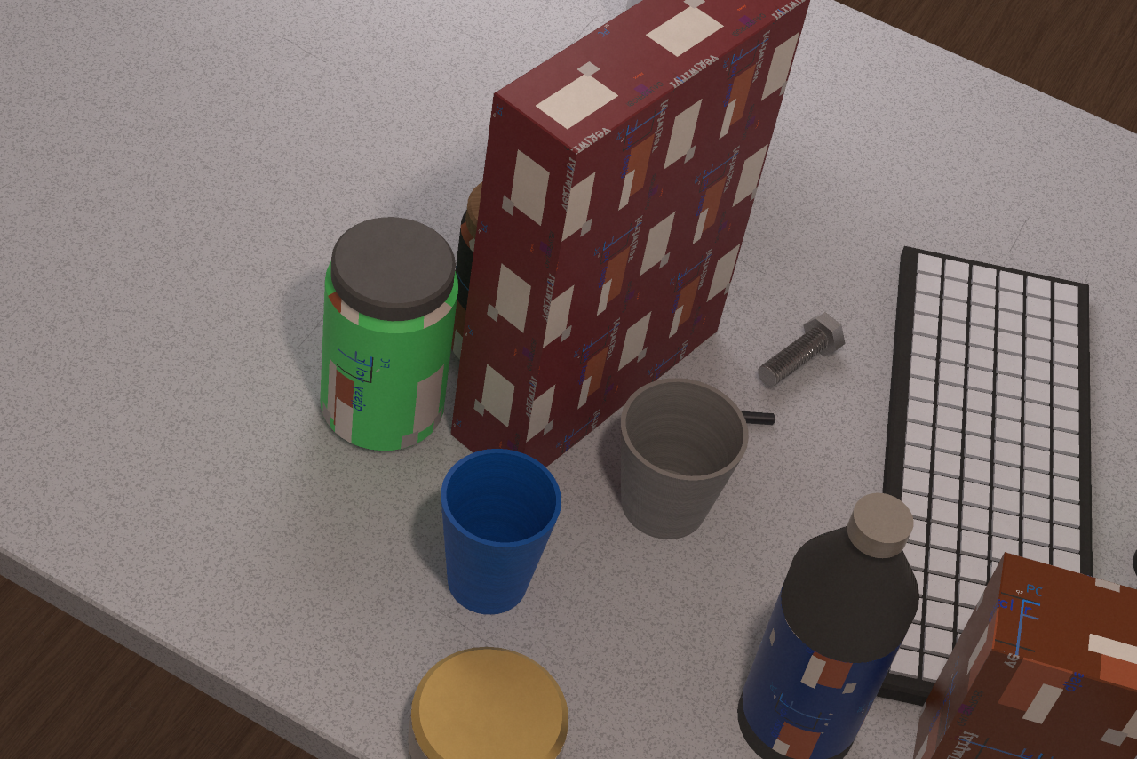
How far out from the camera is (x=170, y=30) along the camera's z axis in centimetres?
138.6

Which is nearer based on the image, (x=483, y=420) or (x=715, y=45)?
(x=715, y=45)

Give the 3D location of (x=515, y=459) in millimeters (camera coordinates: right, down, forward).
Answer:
(-30, 45, 1076)

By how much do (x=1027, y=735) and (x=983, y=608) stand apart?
0.068 m

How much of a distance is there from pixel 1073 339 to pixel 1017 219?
0.130m

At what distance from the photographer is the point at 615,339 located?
1.134 m

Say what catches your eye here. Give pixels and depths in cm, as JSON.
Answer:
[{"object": "box", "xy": [615, 214], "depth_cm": 102.5}, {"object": "keyboard", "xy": [983, 439], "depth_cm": 121.2}]

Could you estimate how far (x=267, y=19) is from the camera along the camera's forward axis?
1407mm

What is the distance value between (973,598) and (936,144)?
41.3cm

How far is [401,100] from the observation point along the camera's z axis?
136.9 centimetres

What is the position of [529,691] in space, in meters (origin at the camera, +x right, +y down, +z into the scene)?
(-0.021, 0.168, 1.034)

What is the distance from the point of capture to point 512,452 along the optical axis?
1075 millimetres

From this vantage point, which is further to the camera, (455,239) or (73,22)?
(73,22)

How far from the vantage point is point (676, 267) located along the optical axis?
1139 mm

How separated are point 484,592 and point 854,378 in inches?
12.49

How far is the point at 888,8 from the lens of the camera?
3.017 metres

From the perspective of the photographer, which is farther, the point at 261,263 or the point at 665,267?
the point at 261,263

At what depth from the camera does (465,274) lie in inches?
45.60
